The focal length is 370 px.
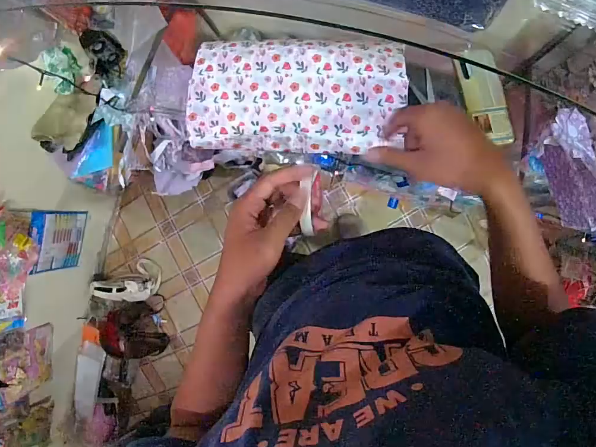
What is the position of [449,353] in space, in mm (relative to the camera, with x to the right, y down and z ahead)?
(117, 101, 253)

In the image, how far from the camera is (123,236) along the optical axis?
1.548m

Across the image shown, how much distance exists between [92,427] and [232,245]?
5.913 feet

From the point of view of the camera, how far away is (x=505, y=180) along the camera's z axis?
0.311m

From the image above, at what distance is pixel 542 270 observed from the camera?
321 mm

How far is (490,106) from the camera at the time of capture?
0.492 m

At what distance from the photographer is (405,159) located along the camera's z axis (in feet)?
1.151

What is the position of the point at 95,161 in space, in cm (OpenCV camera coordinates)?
(-63.0, -18.4, 100.1)

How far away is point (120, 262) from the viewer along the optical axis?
5.026ft

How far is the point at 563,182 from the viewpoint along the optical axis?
0.442 meters

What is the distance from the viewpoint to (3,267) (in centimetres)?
86.9

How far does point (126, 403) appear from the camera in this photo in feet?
4.988

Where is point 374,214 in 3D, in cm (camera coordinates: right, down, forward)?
(32.5, -3.8, 152.6)

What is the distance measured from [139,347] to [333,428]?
156.1cm

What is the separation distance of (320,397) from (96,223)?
151.5cm
